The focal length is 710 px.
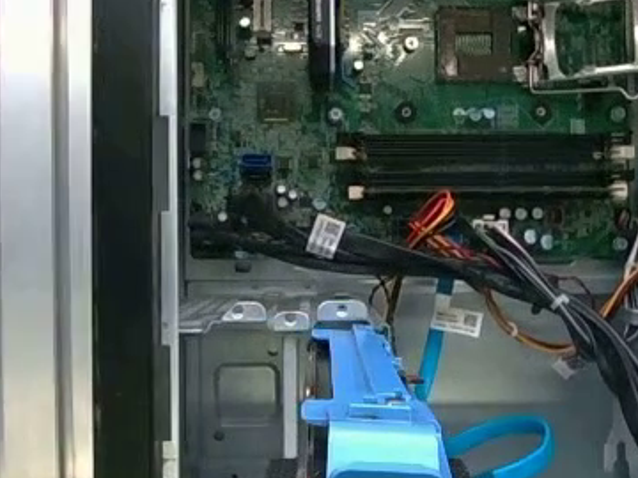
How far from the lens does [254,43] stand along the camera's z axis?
15.17 inches

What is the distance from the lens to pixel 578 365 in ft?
1.305

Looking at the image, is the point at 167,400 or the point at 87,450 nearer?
the point at 167,400

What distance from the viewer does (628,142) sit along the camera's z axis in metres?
0.379

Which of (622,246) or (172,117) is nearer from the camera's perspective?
(172,117)

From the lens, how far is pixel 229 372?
40.0 cm

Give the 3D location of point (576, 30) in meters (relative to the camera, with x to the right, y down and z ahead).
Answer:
(0.144, -0.116, 0.389)

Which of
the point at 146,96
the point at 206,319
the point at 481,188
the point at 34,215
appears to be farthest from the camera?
the point at 34,215

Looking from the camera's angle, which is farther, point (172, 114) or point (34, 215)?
point (34, 215)

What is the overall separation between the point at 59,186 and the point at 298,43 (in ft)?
0.529

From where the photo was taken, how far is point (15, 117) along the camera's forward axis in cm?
40.3

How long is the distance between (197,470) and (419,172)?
0.680ft

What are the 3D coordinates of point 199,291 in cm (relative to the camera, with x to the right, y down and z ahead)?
(-6.7, 2.9, 39.7)

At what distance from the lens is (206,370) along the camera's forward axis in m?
0.400

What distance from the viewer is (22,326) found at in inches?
15.88

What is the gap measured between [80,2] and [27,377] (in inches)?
8.66

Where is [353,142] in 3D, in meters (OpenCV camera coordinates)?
(0.018, -0.051, 0.373)

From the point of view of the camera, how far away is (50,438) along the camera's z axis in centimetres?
40.4

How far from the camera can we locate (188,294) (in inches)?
15.66

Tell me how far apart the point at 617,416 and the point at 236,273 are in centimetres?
21.1

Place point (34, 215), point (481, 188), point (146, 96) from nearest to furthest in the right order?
point (146, 96), point (481, 188), point (34, 215)

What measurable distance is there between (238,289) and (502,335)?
153 mm

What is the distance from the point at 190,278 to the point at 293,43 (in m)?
0.143
